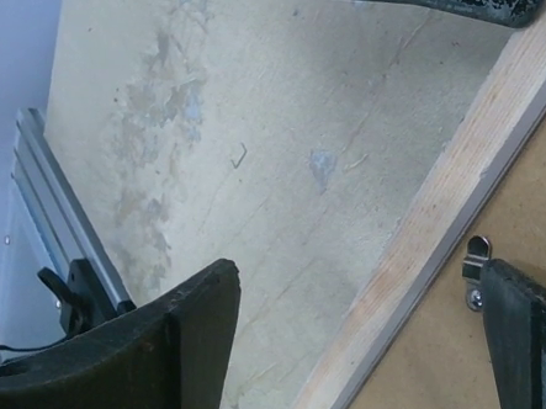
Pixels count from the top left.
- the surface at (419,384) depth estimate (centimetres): 16.8
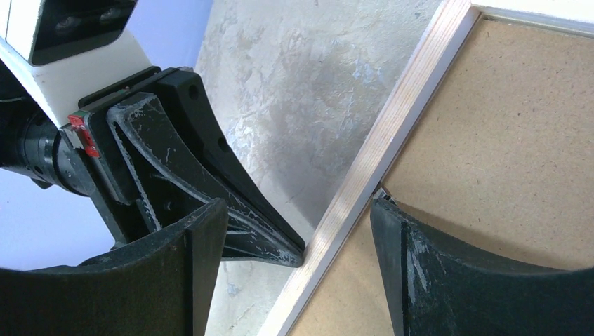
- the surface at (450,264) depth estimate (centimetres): 7.1
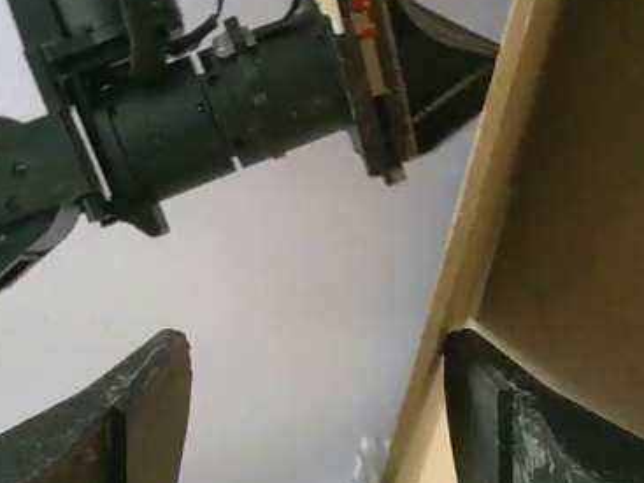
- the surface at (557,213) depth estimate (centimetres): 34.9
